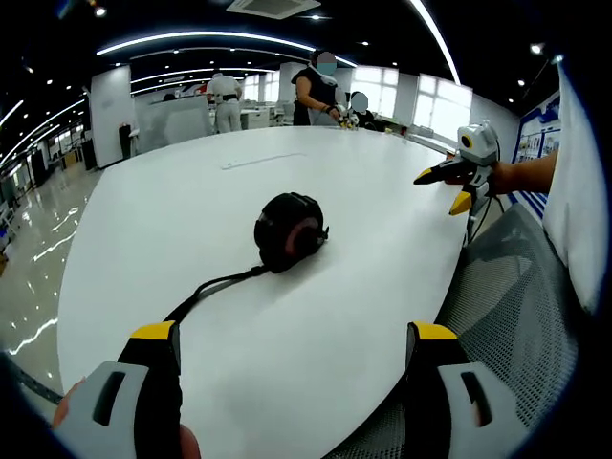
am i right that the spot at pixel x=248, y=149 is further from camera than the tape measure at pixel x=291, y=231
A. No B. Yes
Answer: B. Yes
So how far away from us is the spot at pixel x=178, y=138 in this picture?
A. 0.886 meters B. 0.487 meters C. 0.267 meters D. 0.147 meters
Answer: A. 0.886 meters
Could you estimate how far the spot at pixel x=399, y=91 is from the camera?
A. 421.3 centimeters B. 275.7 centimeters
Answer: A. 421.3 centimeters
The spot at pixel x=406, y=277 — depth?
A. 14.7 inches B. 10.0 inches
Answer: B. 10.0 inches
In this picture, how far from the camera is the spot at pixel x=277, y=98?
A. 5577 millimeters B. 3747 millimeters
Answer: A. 5577 millimeters
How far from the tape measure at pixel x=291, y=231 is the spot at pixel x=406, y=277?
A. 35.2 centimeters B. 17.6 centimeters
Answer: B. 17.6 centimeters
